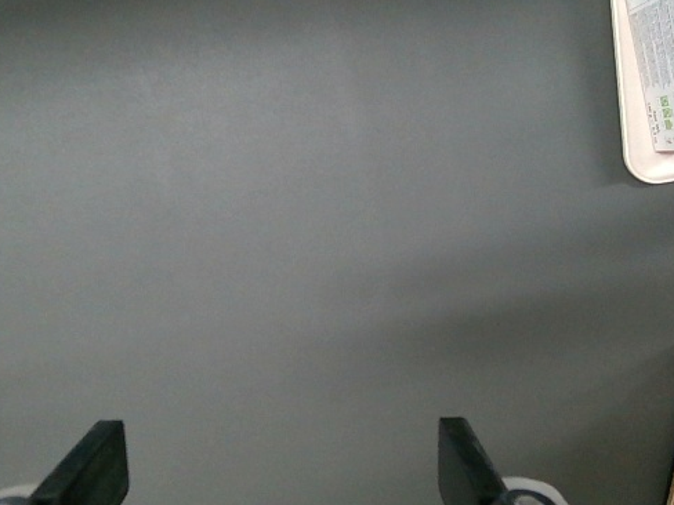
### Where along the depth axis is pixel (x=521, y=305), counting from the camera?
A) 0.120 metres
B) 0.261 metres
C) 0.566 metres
C

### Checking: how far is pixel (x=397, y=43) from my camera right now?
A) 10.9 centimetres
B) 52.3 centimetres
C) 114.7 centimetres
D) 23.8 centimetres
B

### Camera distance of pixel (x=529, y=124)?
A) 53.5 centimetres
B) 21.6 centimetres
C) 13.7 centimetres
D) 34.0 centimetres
A

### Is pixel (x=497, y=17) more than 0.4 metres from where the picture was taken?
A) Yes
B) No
A

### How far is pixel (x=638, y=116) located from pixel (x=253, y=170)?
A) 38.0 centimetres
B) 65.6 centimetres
A

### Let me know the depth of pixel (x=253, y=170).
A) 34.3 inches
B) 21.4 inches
B

